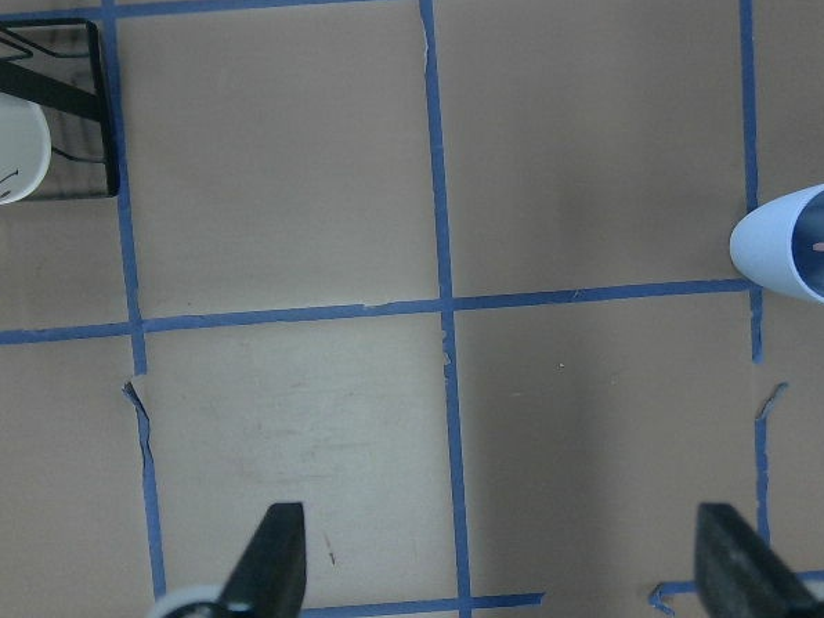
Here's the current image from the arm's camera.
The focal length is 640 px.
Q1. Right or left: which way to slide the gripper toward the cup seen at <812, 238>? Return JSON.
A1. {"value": "right"}

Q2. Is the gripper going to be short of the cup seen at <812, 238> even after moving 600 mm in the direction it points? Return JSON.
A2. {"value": false}

